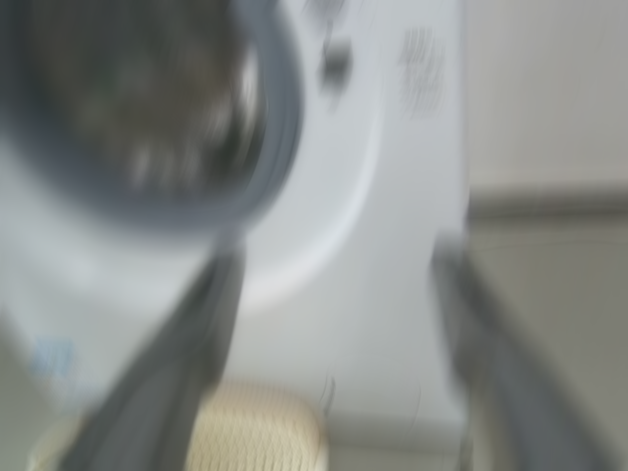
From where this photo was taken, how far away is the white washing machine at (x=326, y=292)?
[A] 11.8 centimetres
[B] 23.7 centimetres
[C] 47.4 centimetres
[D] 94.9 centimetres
C
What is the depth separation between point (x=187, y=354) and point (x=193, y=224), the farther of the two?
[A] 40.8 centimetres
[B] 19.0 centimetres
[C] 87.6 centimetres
A
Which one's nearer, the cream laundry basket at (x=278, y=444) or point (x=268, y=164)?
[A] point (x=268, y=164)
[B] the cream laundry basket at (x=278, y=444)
A
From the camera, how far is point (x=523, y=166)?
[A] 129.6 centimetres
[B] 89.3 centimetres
B
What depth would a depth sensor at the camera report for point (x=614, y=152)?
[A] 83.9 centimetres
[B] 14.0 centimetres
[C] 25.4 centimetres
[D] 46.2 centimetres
A
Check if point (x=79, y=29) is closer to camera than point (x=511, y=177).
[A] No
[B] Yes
B
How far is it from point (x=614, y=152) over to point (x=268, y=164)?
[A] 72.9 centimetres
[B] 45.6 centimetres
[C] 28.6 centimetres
A
